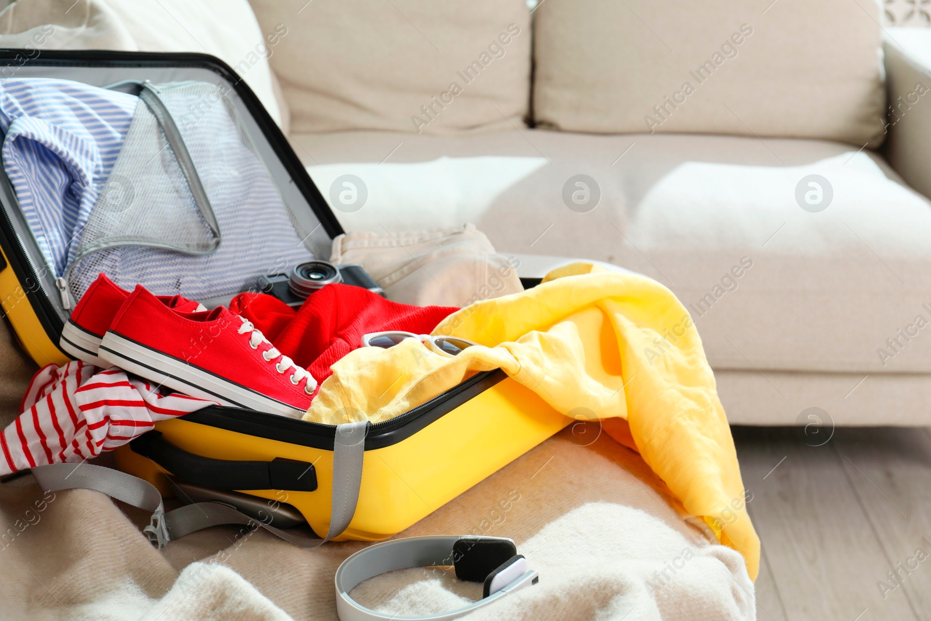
Figure out whether the headphone ear cup seen at (480, 556) or the yellow garment seen at (580, 375) is nearer the camera. -> The headphone ear cup.
In this picture, how far from the camera is the red sneaker seen at (206, 357) in inches? -> Roughly 35.7 inches.
how far apart the red sneaker seen at (206, 357) and the spot at pixel (485, 448)
Give it in inches. -> Roughly 11.7 inches.
What distance is the sunglasses seen at (434, 341) from the camera at in inches? -> Roughly 39.2 inches.
Estimate the true distance between the white shoelace seen at (276, 354) and the yellow garment seen at (580, 375). Give it in inches. -> Roughly 12.7 inches.
